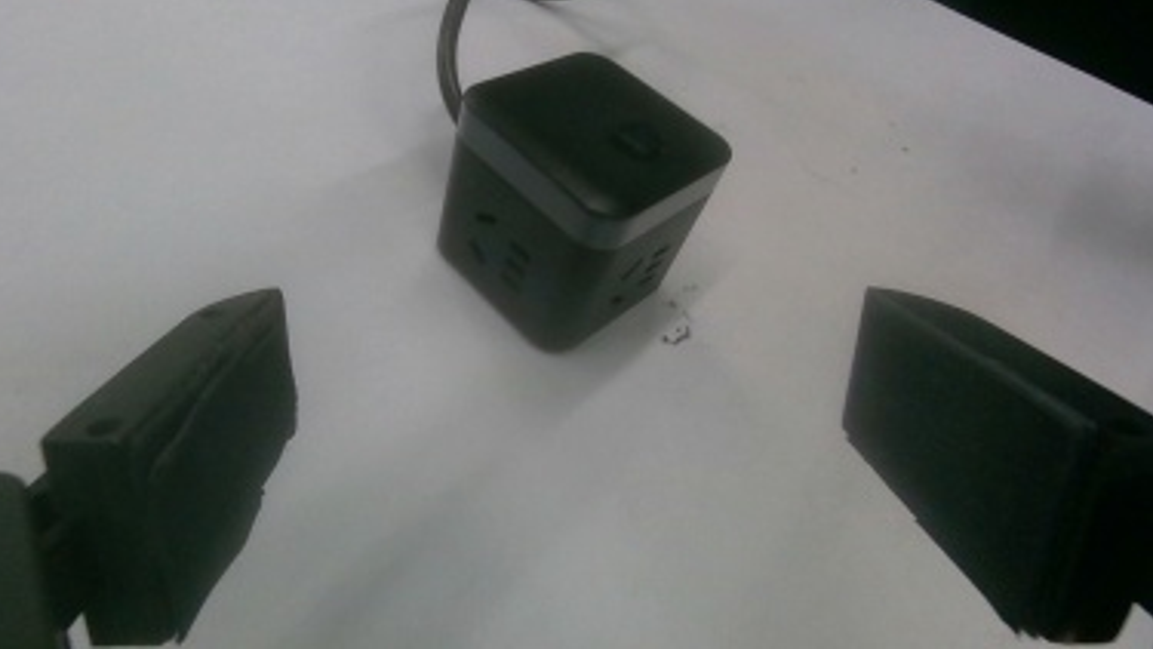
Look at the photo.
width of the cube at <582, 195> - 8 centimeters.
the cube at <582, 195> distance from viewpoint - 16 centimeters.
